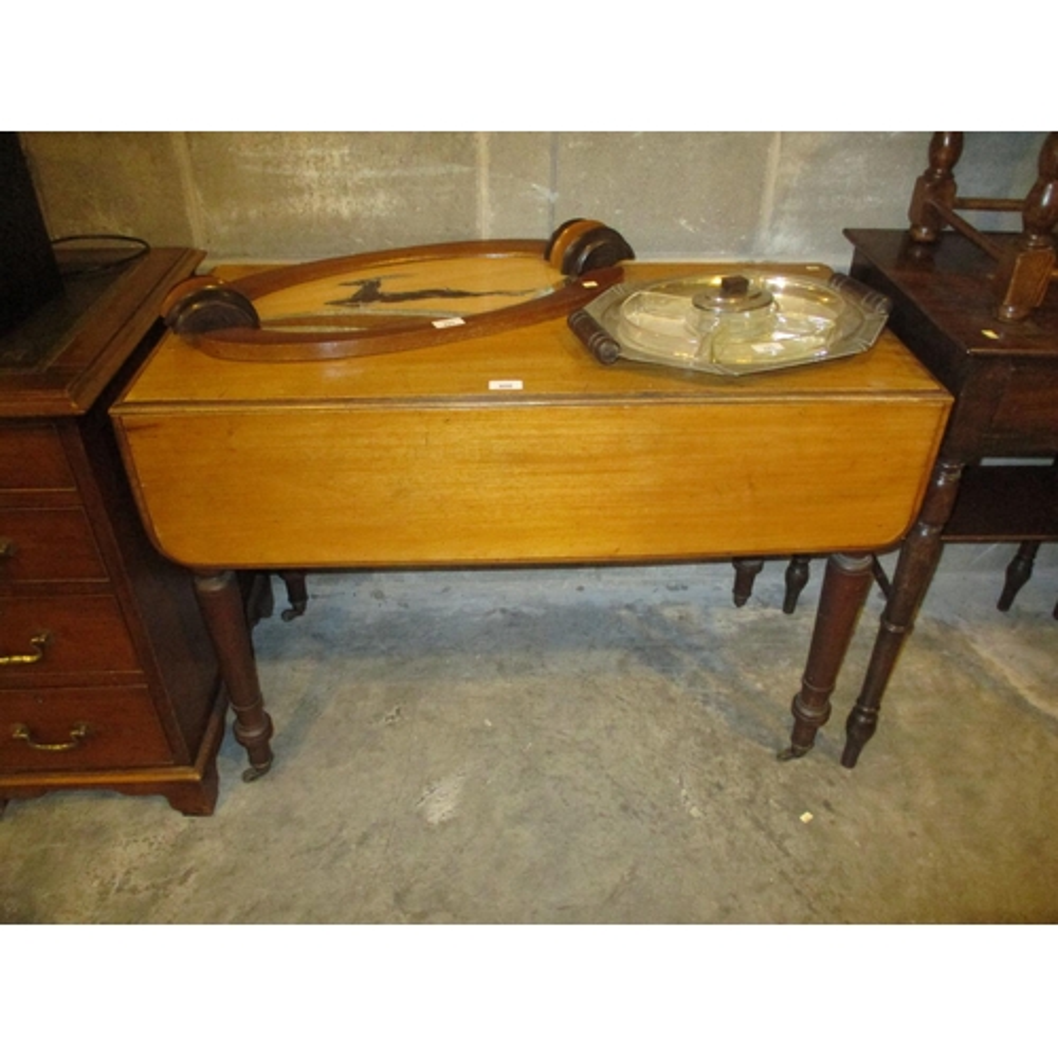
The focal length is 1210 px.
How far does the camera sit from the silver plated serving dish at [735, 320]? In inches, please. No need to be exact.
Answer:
58
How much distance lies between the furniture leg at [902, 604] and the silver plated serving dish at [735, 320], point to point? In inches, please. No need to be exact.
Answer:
18
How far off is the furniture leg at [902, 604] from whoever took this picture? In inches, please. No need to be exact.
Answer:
63
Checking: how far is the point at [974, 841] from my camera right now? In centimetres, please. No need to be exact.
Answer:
165
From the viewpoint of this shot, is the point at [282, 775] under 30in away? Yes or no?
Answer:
No
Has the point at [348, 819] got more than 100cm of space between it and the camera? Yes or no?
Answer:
Yes
